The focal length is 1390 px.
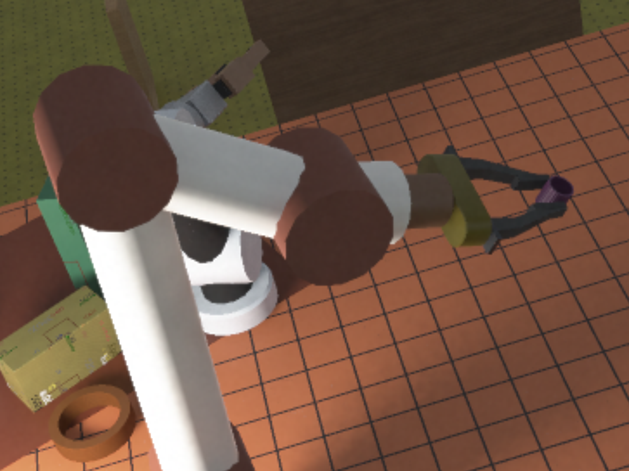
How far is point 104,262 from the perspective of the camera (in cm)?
117.7

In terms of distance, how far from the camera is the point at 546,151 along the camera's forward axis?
188.1cm

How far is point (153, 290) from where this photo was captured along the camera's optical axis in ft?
3.912

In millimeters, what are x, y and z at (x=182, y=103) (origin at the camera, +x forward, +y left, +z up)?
(1743, 164, 165)

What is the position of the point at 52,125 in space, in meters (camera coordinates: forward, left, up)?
(1.113, 0.208, 0.087)

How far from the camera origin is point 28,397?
1.696m

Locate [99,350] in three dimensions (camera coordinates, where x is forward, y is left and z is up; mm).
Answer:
(1737, 266, -143)

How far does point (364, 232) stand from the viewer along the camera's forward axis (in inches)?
46.11

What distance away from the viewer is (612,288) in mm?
1655

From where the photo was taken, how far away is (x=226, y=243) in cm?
167.1

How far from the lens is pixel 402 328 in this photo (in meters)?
1.683

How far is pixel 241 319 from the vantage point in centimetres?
172.2
